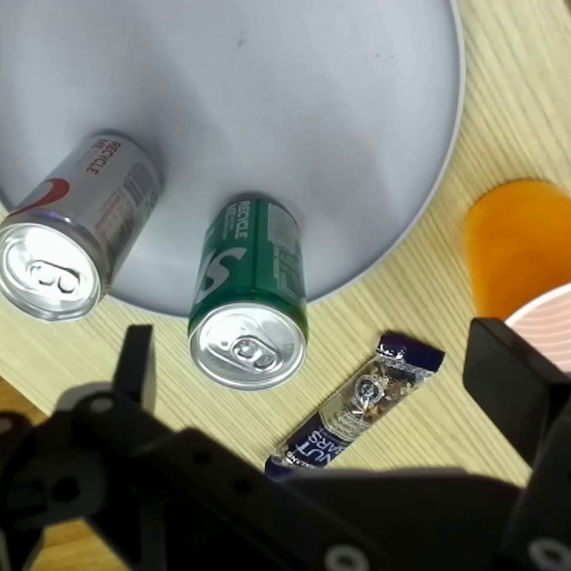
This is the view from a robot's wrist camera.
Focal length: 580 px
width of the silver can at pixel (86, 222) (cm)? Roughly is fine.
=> 5 centimeters.
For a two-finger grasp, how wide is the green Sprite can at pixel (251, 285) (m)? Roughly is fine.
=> 0.05 meters.
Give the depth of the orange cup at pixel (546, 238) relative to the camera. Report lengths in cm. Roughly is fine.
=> 26 centimeters.
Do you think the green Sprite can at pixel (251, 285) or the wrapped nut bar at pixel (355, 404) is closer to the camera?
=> The green Sprite can.
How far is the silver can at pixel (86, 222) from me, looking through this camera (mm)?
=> 254 millimeters.
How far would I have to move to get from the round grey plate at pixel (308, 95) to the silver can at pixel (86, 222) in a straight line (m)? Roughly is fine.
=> 0.14 meters.
